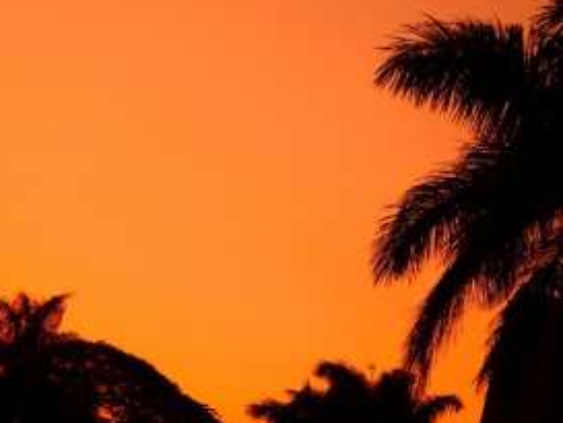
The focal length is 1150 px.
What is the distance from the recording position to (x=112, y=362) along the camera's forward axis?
21015 mm

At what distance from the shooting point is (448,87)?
50.5 feet

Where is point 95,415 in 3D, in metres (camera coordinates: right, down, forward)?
(-3.28, 3.60, 20.26)

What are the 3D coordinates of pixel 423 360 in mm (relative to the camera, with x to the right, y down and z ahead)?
(1862, 1945, 15283)

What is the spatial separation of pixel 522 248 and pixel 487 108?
6.25 ft

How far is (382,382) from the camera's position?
43033mm

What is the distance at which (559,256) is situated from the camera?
49.4ft

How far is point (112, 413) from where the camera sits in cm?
2033

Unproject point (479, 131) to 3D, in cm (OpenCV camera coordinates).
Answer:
(265, -108, 1551)

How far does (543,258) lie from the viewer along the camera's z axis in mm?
15292

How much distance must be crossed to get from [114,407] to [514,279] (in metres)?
8.26

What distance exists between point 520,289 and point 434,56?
3276mm

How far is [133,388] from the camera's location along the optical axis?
20569 mm

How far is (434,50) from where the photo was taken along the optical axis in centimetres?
1549

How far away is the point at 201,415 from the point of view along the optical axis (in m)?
20.4

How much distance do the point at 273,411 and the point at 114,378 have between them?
23603mm
